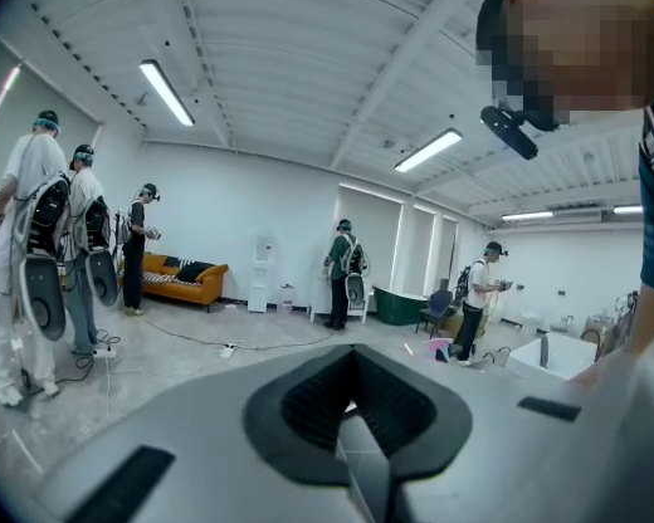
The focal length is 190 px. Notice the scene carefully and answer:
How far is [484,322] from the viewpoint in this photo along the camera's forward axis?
263.1 centimetres

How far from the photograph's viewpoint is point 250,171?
3016mm

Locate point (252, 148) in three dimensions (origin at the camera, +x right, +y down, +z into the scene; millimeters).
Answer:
(-1288, -1861, 2816)

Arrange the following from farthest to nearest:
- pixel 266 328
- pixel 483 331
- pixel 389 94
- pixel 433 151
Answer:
pixel 483 331 > pixel 266 328 > pixel 433 151 > pixel 389 94

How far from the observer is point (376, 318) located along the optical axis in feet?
11.022

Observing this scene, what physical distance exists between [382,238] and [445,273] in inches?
78.89

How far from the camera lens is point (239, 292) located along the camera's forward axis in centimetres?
307.1

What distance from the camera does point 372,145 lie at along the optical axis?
246.3 centimetres

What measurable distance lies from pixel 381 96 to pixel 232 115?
2.042 meters

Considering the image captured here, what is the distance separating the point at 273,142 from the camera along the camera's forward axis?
110.92 inches

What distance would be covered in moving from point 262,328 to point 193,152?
10.455 ft

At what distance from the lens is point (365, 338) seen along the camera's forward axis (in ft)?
8.157

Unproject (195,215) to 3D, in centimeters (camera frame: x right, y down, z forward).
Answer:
(-221.8, -74.4, 285.4)

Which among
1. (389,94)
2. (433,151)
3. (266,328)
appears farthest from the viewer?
(266,328)

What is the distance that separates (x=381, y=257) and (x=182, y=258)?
143.51 inches

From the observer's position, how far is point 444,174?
8.942ft

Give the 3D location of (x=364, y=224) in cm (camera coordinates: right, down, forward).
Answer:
(72.1, -73.0, 361.1)

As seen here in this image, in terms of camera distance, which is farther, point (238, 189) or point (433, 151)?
point (238, 189)

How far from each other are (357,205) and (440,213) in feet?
7.036

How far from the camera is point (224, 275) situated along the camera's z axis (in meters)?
3.005

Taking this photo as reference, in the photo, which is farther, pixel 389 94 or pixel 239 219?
pixel 239 219

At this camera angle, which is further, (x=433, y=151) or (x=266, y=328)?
(x=266, y=328)

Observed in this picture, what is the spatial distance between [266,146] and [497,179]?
13.082 feet
